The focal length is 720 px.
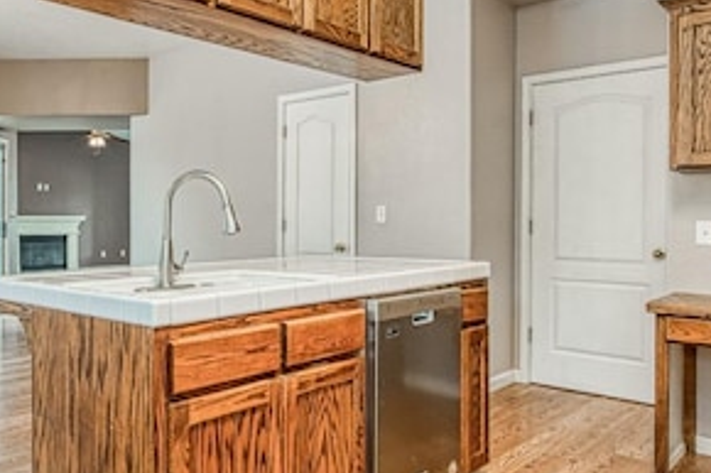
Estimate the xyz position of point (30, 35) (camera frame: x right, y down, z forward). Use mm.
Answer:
(-2727, -1698, 5609)

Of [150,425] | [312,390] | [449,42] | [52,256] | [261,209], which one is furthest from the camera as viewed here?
[52,256]

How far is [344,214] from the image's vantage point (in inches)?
200

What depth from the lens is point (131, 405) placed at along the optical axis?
171 centimetres

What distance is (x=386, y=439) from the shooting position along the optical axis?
252 cm

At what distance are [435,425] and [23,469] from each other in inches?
71.2

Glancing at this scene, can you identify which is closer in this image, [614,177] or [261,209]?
[614,177]

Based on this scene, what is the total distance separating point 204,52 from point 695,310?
4.26 m

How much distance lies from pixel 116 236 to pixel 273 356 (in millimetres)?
9019

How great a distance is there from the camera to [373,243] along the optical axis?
494 cm

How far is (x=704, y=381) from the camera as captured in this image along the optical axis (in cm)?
383

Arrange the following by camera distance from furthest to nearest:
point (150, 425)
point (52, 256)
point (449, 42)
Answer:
1. point (52, 256)
2. point (449, 42)
3. point (150, 425)

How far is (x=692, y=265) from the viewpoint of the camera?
3821 mm

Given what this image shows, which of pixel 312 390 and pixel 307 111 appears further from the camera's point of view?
pixel 307 111

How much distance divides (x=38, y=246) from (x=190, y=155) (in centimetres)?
418

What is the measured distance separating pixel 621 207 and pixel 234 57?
307cm

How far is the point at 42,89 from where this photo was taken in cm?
637

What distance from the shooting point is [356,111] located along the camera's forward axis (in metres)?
4.99

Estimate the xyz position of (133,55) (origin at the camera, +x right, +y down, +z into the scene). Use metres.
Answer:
(-2.06, -1.69, 6.37)

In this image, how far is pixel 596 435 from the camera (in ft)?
13.2

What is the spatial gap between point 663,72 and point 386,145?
1602 millimetres

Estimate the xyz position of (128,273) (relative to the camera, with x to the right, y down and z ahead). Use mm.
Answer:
(-850, 137, 2568)

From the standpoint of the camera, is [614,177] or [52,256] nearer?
[614,177]
